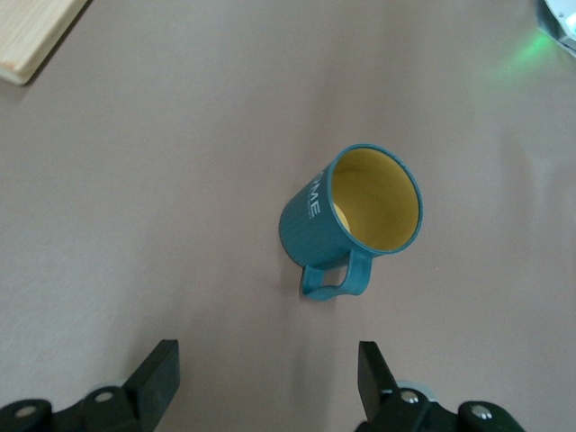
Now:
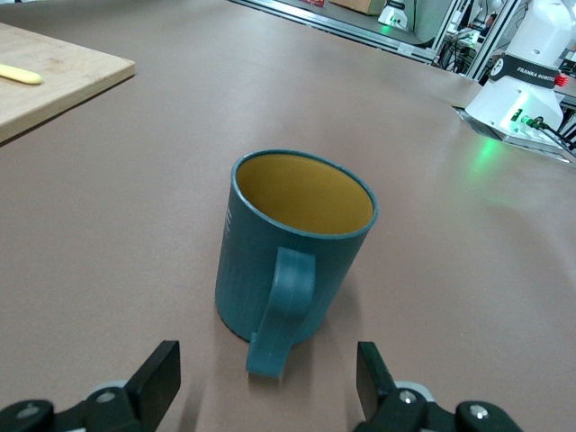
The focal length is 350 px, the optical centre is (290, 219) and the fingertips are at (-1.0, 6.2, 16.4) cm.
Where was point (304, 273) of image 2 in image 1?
[365, 273]
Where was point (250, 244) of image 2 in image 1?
[329, 238]
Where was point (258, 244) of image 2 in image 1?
[335, 240]
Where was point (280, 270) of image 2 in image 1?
[350, 271]
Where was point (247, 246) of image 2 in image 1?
[327, 237]
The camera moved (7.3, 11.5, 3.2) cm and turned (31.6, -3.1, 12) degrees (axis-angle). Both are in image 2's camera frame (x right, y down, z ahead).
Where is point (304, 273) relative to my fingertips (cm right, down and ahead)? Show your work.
Match in image 1: (365, 273)
Lens distortion: small
Without the rotation = (365, 273) rotated by (-31.6, 3.1, -12) degrees = (447, 490)
Shift in y = 490 − 273 = 217 px
Pixels from centre = 490 − 219 = 271 px
Depth = (focal length × move down − pixels from centre × move ahead) / shift = (350 × 11.5 − 271 × 3.2) / 217 = (4025 − 867.2) / 217 = 3157.8 / 217 = 14.6 cm
Right of the camera = (x − centre x) × depth / focal length = (304 − 290) × 14.6 / 350 = 0.6 cm
Down from the camera = (y − centre y) × depth / focal length = (273 − 219) × 14.6 / 350 = 2.3 cm
From the fingertips = (right, down, depth) − fingertips = (0.6, 2.3, 14.6) − (-1.0, 6.2, 16.4) = (1.6, -3.9, -1.8) cm
Would the fingertips close on that exact spot? no
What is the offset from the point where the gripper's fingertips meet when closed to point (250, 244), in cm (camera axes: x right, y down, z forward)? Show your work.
Match in image 1: (329, 238)
Lens distortion: small
Without the rotation = (329, 238) rotated by (-31.6, 3.1, -12) degrees = (386, 447)
Shift in y = 447 − 244 = 203 px
Pixels from centre = 447 − 219 = 228 px
Depth = (focal length × move down − pixels from centre × move ahead) / shift = (350 × 11.5 − 228 × 3.2) / 203 = (4025 − 729.6) / 203 = 3295.4 / 203 = 16.2 cm
Right of the camera = (x − centre x) × depth / focal length = (250 − 290) × 16.2 / 350 = -1.9 cm
Down from the camera = (y − centre y) × depth / focal length = (244 − 219) × 16.2 / 350 = 1.2 cm
From the fingertips = (right, down, depth) − fingertips = (-1.9, 1.2, 16.2) − (-1.0, 6.2, 16.4) = (-0.9, -5.0, -0.2) cm
Would the fingertips close on that exact spot? no
